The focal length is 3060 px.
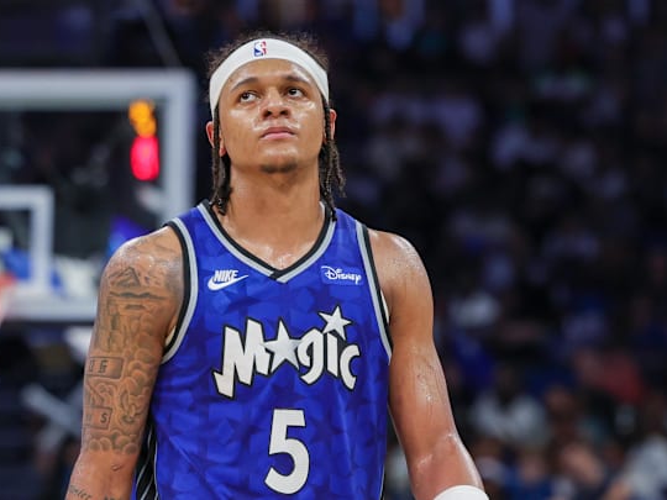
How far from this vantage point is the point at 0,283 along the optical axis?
19555 millimetres

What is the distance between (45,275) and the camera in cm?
1975

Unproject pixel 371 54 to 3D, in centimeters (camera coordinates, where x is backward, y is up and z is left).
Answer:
(-3169, 202, -39)

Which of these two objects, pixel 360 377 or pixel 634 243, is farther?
pixel 634 243

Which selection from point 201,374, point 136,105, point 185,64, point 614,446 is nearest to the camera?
point 201,374

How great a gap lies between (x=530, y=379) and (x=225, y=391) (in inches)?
720

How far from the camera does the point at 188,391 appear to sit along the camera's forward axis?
7606mm

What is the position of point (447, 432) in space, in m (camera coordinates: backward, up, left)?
(-7.92, -0.47, -0.30)

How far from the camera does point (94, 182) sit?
20748mm

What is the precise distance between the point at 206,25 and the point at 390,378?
861 inches

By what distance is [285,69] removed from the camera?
785 cm

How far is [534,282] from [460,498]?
65.2 feet

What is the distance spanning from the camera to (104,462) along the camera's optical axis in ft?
24.7

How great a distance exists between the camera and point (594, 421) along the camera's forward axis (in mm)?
24542

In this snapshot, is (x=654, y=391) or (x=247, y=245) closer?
(x=247, y=245)

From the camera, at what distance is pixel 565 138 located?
29.5 metres

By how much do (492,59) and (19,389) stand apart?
24.3ft

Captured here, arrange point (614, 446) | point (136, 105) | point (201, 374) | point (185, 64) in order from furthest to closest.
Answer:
point (185, 64) → point (614, 446) → point (136, 105) → point (201, 374)

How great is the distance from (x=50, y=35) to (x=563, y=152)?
826 centimetres

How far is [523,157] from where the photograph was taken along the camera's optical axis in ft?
96.0

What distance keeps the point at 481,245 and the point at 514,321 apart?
4.76 ft

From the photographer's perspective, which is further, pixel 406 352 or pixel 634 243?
pixel 634 243

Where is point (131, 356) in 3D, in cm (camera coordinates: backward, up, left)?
(-756, -26, 50)
